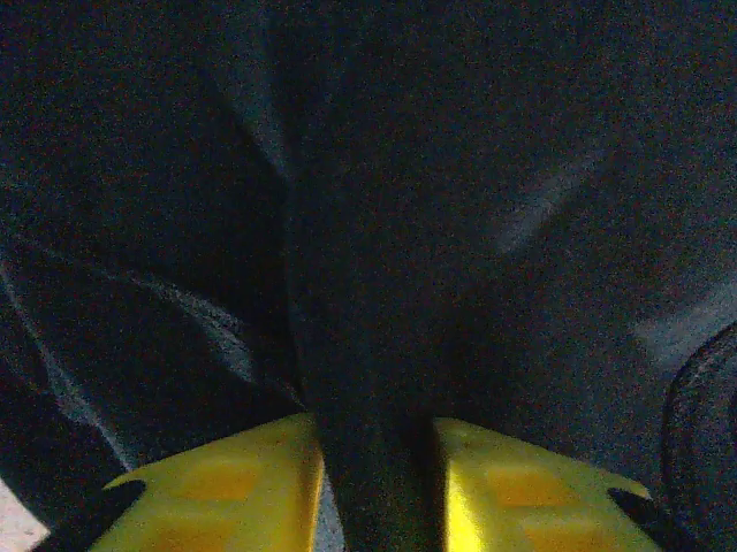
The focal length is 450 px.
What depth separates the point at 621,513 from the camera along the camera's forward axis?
5.7cm

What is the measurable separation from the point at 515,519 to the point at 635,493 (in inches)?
0.75

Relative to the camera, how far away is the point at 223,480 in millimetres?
68

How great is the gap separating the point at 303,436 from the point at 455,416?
0.03 meters

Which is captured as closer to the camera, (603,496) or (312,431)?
(603,496)

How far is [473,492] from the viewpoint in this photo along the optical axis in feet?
0.20

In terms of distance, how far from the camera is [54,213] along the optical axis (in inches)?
3.12

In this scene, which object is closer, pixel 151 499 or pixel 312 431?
pixel 151 499

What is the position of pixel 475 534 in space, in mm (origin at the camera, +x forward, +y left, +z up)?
(57, -14, -33)

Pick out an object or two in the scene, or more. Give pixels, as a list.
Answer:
- t-shirt (403, 229)

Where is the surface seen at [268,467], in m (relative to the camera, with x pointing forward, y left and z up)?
(0.069, 0.015, -0.030)

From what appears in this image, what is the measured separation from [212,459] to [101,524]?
0.02 meters

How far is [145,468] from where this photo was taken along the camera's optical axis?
2.66 inches

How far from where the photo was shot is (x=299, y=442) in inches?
3.03

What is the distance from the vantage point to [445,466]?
0.07 m

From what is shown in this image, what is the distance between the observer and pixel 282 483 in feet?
0.21
